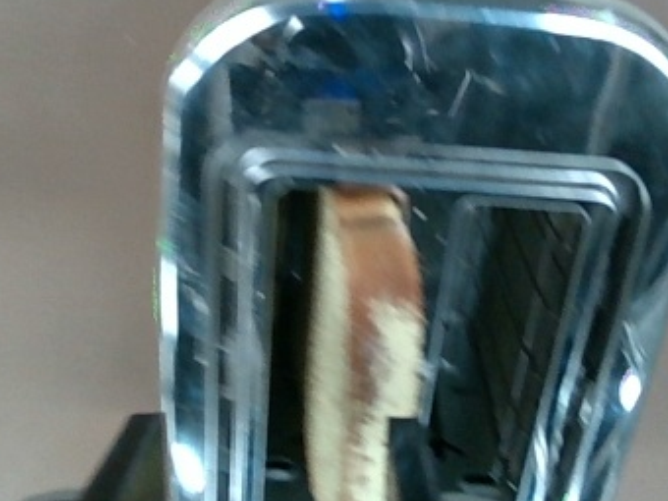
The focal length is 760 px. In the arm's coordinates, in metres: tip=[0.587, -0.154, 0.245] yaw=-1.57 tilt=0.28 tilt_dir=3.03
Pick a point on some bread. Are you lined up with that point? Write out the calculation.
Bread: at (366, 334)
Going straight down, the gripper lands at: (298, 290)
Offset right in the image: about 0.019 m
Offset up in the image: about 0.012 m (as if seen from straight overhead; perspective puts the point's pixel below the landing spot)
Image right, in the arm's axes = (cos(yaw), sin(yaw)) = (cos(-1.57), sin(-1.57)) = (0.001, -1.000)
Image up, in the arm's axes = (-sin(yaw), cos(yaw)) = (1.000, 0.001)
Move = offset right * image right + offset up * image up = 0.019 * (0.001, -1.000) + 0.012 * (1.000, 0.001) = (0.012, -0.019) m
Goal = tip + move = (0.587, -0.154) + (0.012, -0.019) = (0.599, -0.173) m
Length of the move = sqrt(0.012^2 + (-0.019)^2) = 0.022 m
Lined up (within 0.02 m)? 0.022 >= 0.02, so no
